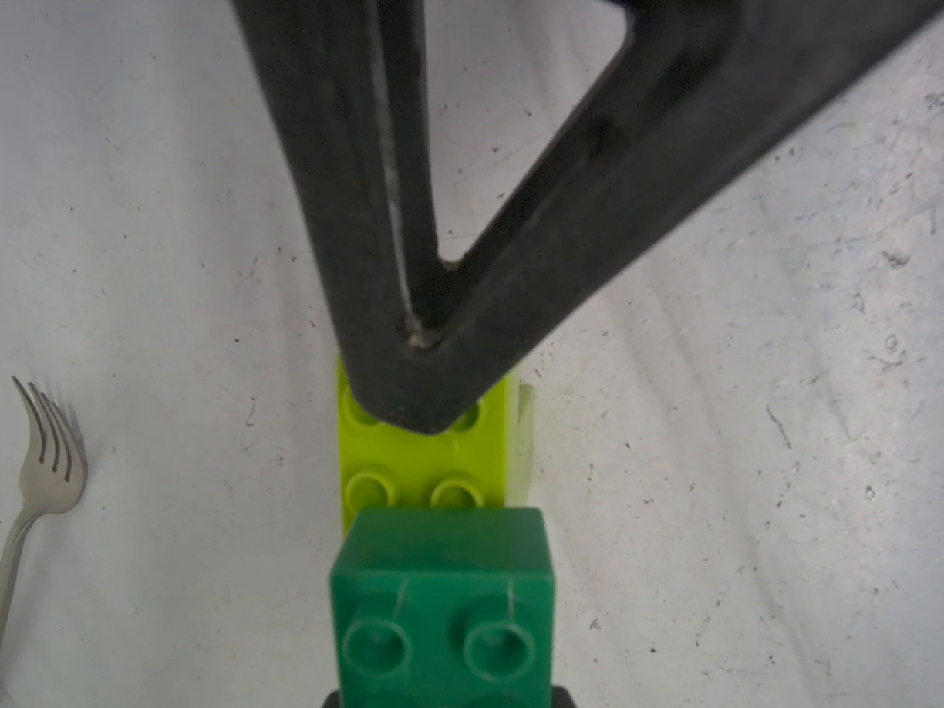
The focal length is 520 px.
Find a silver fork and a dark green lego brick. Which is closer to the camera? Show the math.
Silver fork: pixel (53, 481), depth ≈ 19.5 cm
Dark green lego brick: pixel (444, 581), depth ≈ 6.8 cm
Comparison: 6.8 < 19.5
Answer: dark green lego brick
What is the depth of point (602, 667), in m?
0.170
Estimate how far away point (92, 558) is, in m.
0.200
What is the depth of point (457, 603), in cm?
6.8
